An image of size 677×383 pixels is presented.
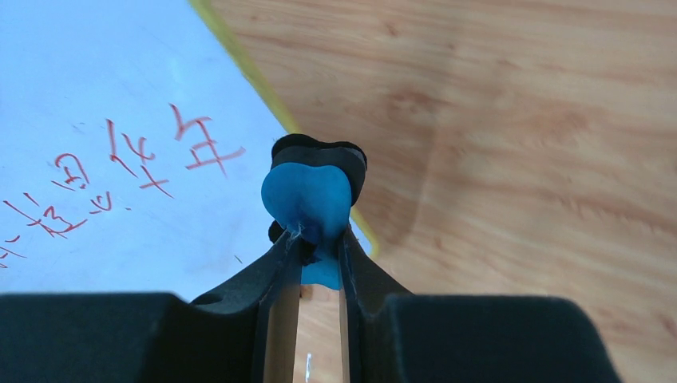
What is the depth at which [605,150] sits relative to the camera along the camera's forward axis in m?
0.250

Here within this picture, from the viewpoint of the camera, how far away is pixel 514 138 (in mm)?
271

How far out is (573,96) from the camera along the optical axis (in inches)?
10.20

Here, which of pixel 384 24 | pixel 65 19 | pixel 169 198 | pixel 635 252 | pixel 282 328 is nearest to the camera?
pixel 282 328

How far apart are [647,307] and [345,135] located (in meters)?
0.259

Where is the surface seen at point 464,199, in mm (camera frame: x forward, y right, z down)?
(280, 106, 8)

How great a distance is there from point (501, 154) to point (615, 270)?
0.373ft

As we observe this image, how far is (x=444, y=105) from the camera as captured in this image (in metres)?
0.290

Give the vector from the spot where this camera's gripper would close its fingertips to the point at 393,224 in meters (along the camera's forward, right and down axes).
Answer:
(0.149, 0.056, 0.011)

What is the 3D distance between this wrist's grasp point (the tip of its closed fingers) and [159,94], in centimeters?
10.7

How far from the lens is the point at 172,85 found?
0.166 meters

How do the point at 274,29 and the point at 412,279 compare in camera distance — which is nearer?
the point at 412,279

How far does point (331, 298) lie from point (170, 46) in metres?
0.238

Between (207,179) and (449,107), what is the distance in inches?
7.92

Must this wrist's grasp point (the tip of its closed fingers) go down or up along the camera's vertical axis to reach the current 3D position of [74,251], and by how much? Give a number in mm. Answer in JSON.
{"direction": "down", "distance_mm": 26}

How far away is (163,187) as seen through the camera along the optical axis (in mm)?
213

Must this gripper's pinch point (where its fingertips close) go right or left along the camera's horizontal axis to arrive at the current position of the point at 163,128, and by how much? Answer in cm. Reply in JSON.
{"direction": "left", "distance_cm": 8.6}

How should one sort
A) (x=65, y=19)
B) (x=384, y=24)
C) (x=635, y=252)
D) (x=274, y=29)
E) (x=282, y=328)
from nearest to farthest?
(x=282, y=328) < (x=65, y=19) < (x=635, y=252) < (x=384, y=24) < (x=274, y=29)

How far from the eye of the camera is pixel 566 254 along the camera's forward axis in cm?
25.5

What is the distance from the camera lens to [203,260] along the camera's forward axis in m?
0.272

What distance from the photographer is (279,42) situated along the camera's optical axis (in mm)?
342

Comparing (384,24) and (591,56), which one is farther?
(384,24)

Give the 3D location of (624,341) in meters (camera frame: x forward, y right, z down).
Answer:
(0.241, 0.205, 0.108)

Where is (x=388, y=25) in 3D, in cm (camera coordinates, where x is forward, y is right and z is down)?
(30.8, 4.8, -14.8)

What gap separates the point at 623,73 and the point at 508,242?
5.90 inches

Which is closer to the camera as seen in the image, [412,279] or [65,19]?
[65,19]

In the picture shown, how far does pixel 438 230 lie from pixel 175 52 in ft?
0.745
